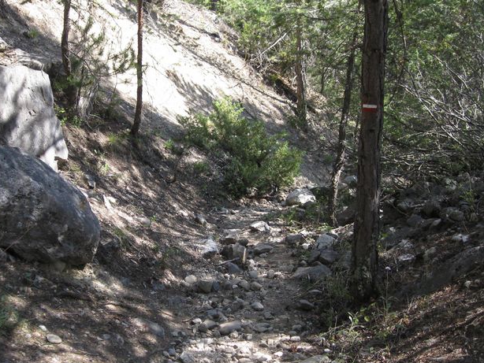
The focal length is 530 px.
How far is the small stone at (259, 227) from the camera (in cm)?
920.3
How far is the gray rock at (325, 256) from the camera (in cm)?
703.5
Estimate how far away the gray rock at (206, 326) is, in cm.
541.0
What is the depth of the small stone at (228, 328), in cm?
539.5
